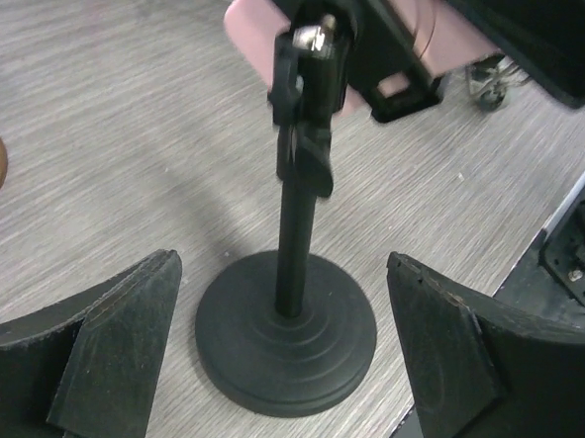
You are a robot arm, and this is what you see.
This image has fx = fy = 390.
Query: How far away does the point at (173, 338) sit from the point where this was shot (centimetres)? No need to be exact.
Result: I'd say 25 centimetres.
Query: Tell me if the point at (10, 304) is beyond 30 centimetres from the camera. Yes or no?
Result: No
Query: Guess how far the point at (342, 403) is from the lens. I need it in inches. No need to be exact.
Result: 11 inches from the camera.
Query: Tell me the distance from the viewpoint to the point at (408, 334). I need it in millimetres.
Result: It's 126 millimetres away.
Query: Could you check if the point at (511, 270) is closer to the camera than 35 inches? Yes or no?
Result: Yes
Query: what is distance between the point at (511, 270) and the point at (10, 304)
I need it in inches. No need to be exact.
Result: It's about 16 inches.
